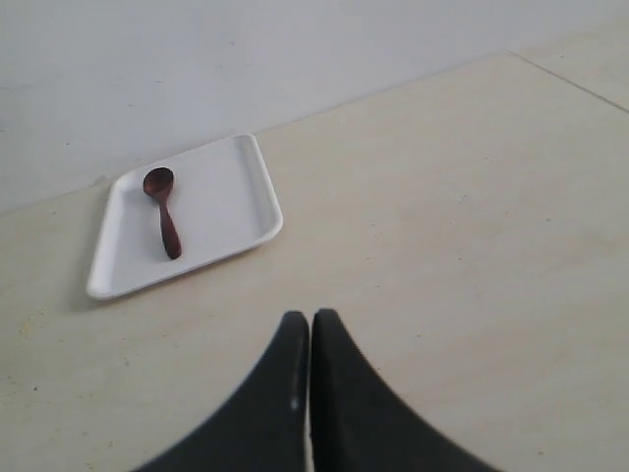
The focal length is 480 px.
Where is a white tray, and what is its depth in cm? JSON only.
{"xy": [223, 206], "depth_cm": 53.8}
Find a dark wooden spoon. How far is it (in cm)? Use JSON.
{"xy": [158, 182], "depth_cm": 59.7}
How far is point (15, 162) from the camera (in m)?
0.640
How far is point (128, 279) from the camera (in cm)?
47.1
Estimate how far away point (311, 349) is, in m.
0.096
